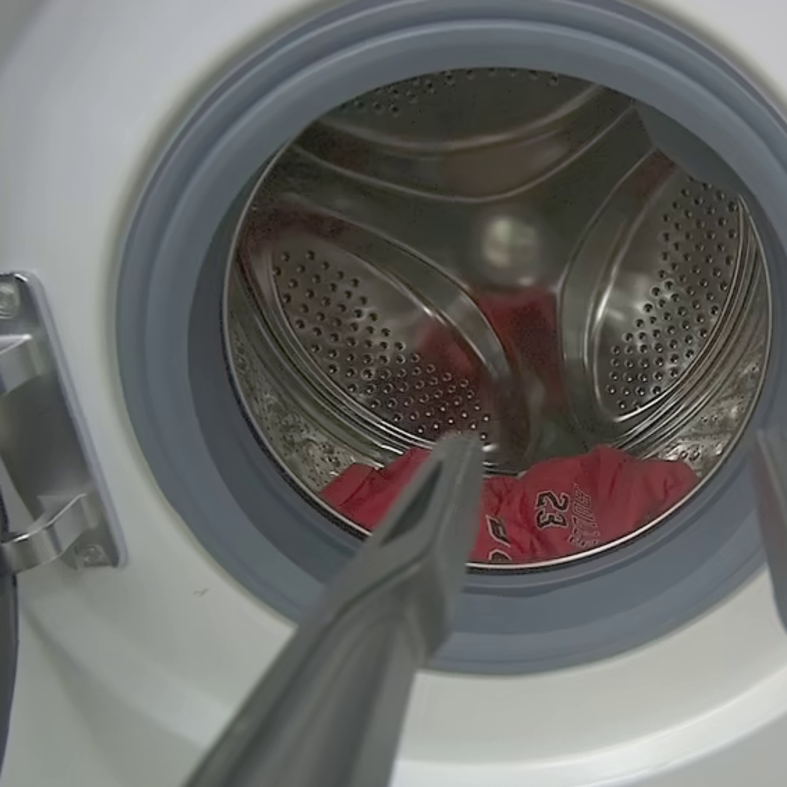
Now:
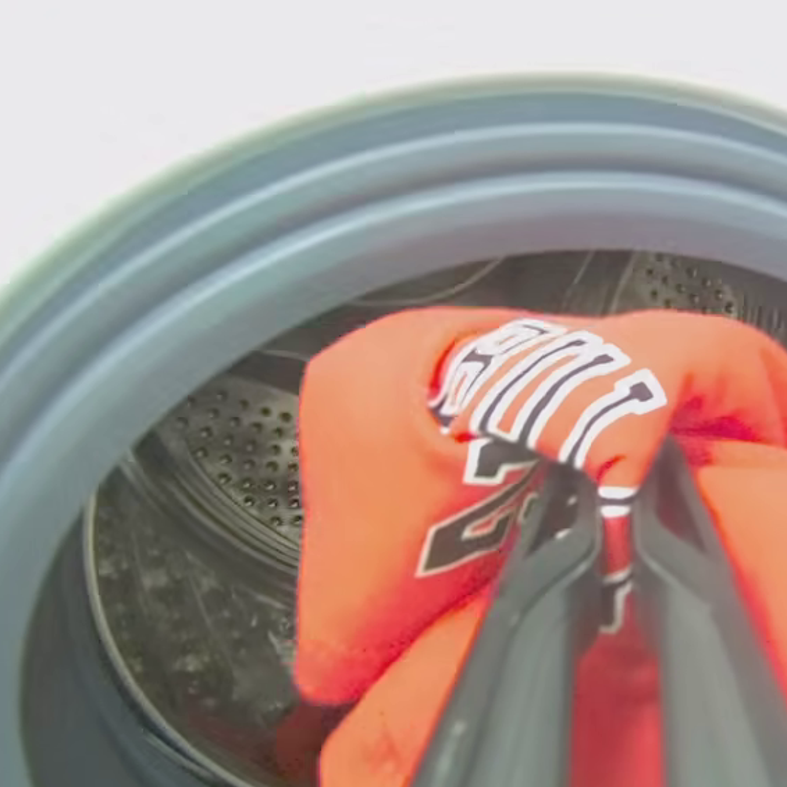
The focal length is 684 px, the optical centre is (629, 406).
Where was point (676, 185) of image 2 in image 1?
[596, 40]
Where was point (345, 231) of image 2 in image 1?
[401, 34]
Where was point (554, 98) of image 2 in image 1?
out of view
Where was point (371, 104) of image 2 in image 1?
out of view
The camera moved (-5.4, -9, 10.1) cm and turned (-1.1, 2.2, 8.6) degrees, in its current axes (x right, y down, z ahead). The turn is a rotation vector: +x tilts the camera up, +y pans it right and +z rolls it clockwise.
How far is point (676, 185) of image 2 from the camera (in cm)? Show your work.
Same point in image 1: (596, 40)
Lens distortion: small
Corrected for the turn = (596, 40) rotated by (1.1, -2.2, -8.6) degrees = (513, 33)
Shift in x = 513 − 676 = -163 px
Pixels from centre = 513 − 629 = -116 px
Depth = (focal length × move right − pixels from centre × move ahead) / shift = (684 × (-5.4) − (-116) × 10.1) / (-163) = (-3693.6 − (-1171.6)) / (-163) = -2522 / (-163) = 15.5 cm
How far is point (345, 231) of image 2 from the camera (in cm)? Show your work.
Same point in image 1: (401, 34)
Lens distortion: small
Corrected for the turn = (401, 34) rotated by (1.1, -2.2, -8.6) degrees = (313, 52)
Shift in y = 52 − 231 = -179 px
Pixels from centre = 52 − 406 = -354 px
Depth = (focal length × move down − pixels from centre × move ahead) / shift = (684 × (-9) − (-354) × 10.1) / (-179) = (-6156 − (-3575.4)) / (-179) = -2580.6 / (-179) = 14.4 cm
